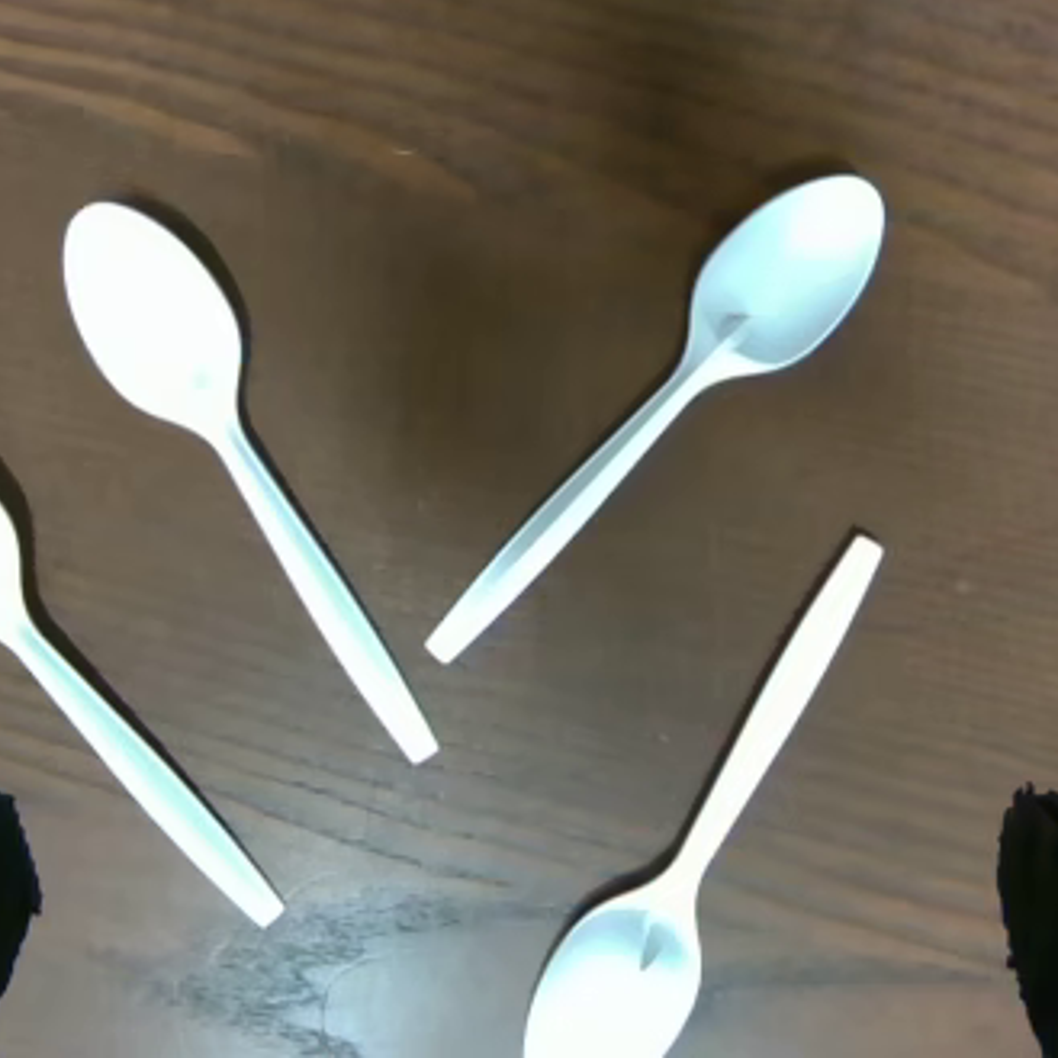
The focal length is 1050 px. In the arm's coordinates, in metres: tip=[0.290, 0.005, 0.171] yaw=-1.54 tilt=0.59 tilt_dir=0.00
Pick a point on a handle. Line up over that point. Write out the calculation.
Handle: at (155, 786)
Where the gripper would land: (483, 700)
Offset right in the image ~ -0.086 m
Offset up in the image ~ -0.022 m
Image right, in the arm's axes = (cos(yaw), sin(yaw)) = (cos(-1.54), sin(-1.54)) = (0.031, -1.000)
Image up, in the arm's axes = (-sin(yaw), cos(yaw)) = (1.000, 0.031)
Move = offset right * image right + offset up * image up = -0.086 * (0.031, -1.000) + (-0.022) * (1.000, 0.031) = (-0.025, 0.085) m
New position = tip + move = (0.290, 0.005) + (-0.025, 0.085) = (0.265, 0.090) m
Length of the move = sqrt((-0.025)**2 + 0.085**2) = 0.089 m
Lined up before the move (within 0.02 m)? 0.089 >= 0.02, so no
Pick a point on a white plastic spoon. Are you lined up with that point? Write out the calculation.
White plastic spoon: at (155, 319)
Where the gripper would land: (483, 700)
Offset right in the image ~ -0.088 m
Offset up in the image ~ 0.099 m
Image right, in the arm's axes = (cos(yaw), sin(yaw)) = (cos(-1.54), sin(-1.54)) = (0.031, -1.000)
Image up, in the arm's axes = (-sin(yaw), cos(yaw)) = (1.000, 0.031)
Move = offset right * image right + offset up * image up = -0.088 * (0.031, -1.000) + 0.099 * (1.000, 0.031) = (0.096, 0.091) m
New position = tip + move = (0.290, 0.005) + (0.096, 0.091) = (0.386, 0.096) m
Length of the move = sqrt(0.096**2 + 0.091**2) = 0.132 m
Lined up (within 0.02 m)? 0.132 >= 0.02, so no
